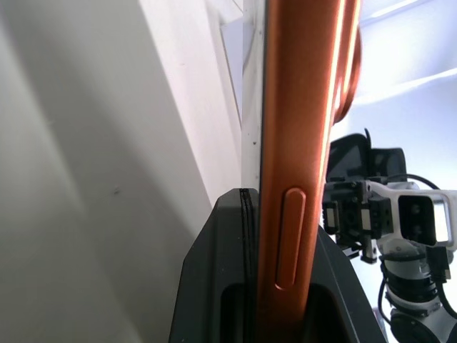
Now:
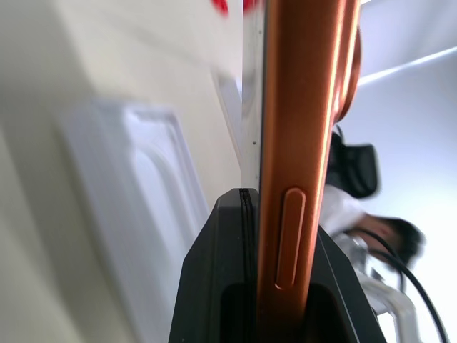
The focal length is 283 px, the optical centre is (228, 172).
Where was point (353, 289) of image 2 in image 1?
on the gripper
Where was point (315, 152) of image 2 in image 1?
on the gripper
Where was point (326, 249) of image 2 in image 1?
on the gripper
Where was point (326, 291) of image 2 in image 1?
on the gripper
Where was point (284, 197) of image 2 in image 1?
on the gripper
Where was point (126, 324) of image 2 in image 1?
hidden
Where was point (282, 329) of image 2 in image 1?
on the gripper
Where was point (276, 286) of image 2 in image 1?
on the gripper
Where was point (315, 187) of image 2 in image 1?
on the gripper
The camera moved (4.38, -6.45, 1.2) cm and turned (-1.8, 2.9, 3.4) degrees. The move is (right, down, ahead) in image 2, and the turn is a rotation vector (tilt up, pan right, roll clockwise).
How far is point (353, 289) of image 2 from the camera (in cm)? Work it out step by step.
In image 1: it moves with the camera, so can't triangulate
Depth by eye ≈ 6.1 cm
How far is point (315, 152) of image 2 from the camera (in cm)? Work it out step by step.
In image 1: it moves with the camera, so can't triangulate
Depth by eye ≈ 5.2 cm
